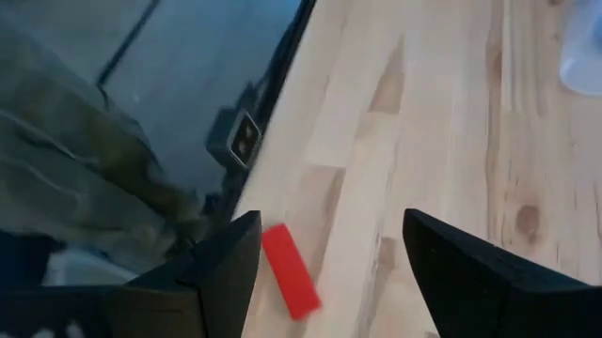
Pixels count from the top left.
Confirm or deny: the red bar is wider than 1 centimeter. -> Yep.
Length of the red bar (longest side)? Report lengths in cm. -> 7.8
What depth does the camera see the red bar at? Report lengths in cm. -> 25.3
